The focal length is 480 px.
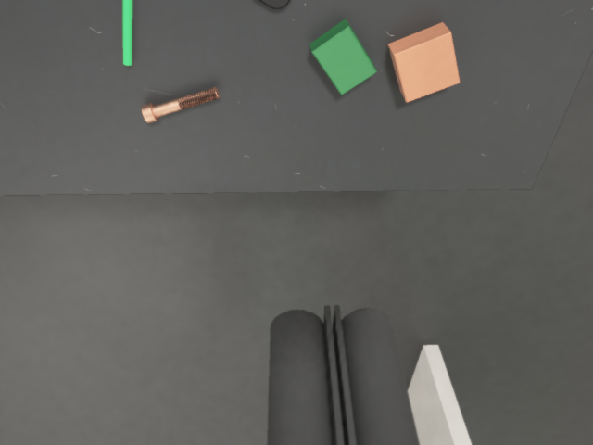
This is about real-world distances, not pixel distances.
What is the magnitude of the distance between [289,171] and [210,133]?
8.2cm

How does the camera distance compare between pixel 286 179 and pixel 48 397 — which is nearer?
pixel 286 179

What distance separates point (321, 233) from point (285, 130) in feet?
3.019

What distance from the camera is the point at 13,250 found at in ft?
4.293

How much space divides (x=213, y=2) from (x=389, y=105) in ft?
0.547

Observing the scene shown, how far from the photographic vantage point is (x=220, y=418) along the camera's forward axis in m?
1.977

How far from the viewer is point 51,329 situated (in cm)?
153.7

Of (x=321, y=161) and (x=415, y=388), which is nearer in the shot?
(x=321, y=161)

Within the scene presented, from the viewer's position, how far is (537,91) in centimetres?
41.6

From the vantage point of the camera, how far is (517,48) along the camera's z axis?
0.390m

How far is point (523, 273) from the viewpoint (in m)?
1.501

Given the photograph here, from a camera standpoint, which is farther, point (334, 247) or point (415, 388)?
point (415, 388)

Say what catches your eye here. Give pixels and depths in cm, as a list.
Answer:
- bolt [177, 105]: 39.0 cm
- block [343, 57]: 36.5 cm

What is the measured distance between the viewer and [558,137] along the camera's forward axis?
117.7cm

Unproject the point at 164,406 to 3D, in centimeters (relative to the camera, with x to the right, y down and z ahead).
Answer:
(-52.1, 72.6, 188.8)

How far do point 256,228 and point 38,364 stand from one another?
38.61 inches

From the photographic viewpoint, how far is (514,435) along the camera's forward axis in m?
2.249

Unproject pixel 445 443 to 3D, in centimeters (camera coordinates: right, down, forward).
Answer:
(47.3, 70.3, 152.0)
